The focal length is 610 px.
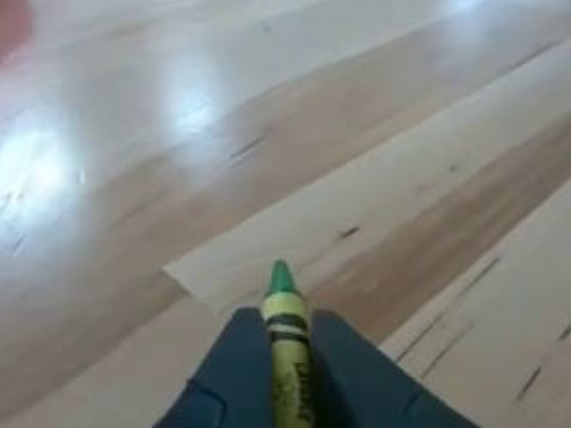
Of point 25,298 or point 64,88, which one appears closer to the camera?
point 25,298

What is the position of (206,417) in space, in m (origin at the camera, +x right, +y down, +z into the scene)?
(-0.009, 0.023, 0.068)

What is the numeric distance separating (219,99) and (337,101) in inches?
1.70

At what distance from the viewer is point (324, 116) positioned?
0.713 ft

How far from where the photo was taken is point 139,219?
169 mm

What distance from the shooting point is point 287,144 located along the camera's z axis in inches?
7.99

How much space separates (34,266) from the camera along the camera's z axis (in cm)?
15.2

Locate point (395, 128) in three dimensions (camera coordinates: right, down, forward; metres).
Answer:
(0.038, -0.030, 0.214)

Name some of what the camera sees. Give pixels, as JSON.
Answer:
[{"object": "green crayon", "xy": [287, 404]}]

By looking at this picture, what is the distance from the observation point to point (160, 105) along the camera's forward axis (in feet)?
0.716

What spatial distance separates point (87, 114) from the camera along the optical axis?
0.210 m

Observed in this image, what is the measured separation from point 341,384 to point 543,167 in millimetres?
144

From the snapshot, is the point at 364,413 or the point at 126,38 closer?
the point at 364,413

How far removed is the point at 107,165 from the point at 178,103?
44 millimetres

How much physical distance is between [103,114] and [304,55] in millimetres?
90

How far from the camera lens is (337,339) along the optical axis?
95 millimetres

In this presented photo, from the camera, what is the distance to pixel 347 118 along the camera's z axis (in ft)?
0.715

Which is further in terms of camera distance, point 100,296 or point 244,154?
point 244,154
